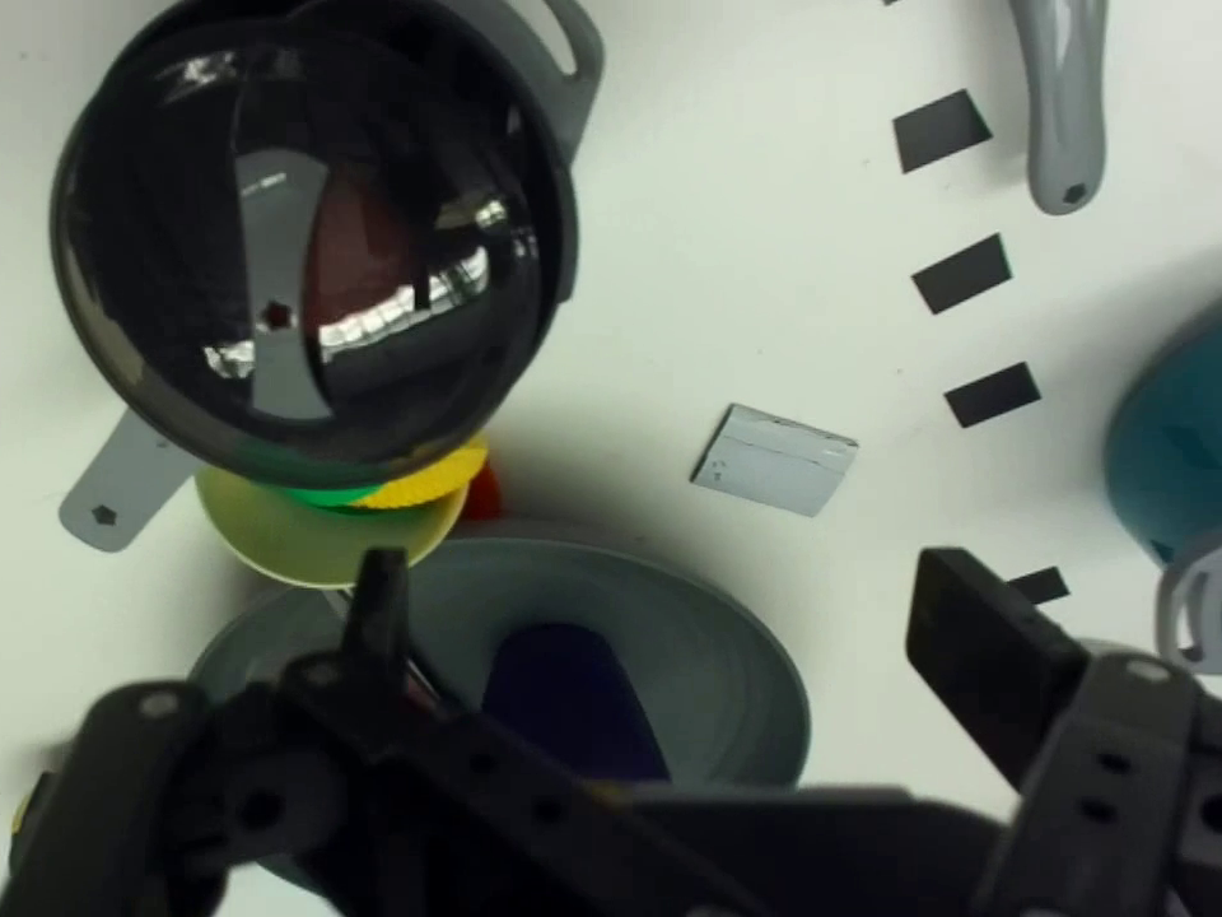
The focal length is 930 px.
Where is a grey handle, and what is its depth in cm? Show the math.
Position in the image: (144, 466)
Opposite edges: (91, 464), (156, 512)
Size in pixels = sqrt((156 - 91)**2 + (512 - 464)**2) = 81 px
Physical size ~ 2.2 cm
Distance from the camera = focal length * physical size / size in pixels = 930 * 2.2 / 81 = 25.3 cm
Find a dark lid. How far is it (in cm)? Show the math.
Position in the image: (297, 243)
Opposite edges: (87, 110), (502, 398)
Size in pixels = sqrt((502 - 87)**2 + (398 - 110)**2) = 505 px
Physical size ~ 10.7 cm
Distance from the camera = focal length * physical size / size in pixels = 930 * 10.7 / 505 = 19.7 cm
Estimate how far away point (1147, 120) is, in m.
0.276
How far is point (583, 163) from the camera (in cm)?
28.6
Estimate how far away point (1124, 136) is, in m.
0.279
